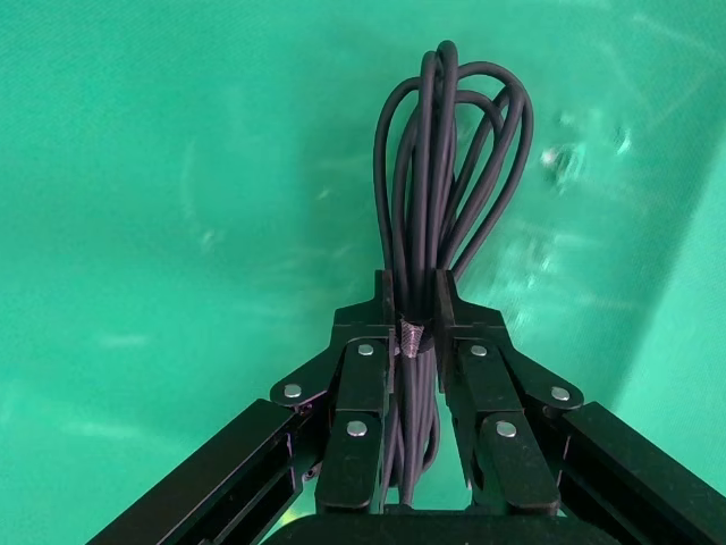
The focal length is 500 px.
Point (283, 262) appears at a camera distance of 7 inches.
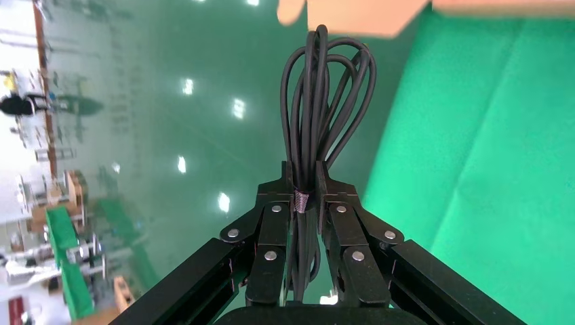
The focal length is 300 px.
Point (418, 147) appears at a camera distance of 16 inches.
